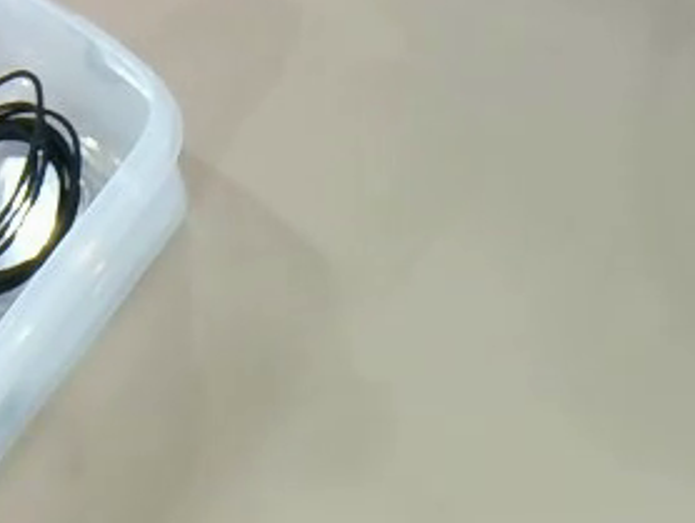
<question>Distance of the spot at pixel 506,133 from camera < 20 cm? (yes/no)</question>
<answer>No</answer>
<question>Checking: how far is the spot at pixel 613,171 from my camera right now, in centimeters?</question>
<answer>51.2 cm</answer>
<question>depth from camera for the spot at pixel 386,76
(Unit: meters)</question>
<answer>0.545 m</answer>
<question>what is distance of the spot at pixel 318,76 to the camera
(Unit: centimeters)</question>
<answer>55.0 cm</answer>
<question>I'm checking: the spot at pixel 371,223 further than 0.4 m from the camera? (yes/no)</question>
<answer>Yes</answer>
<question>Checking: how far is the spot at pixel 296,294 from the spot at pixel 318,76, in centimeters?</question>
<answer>13.9 cm</answer>
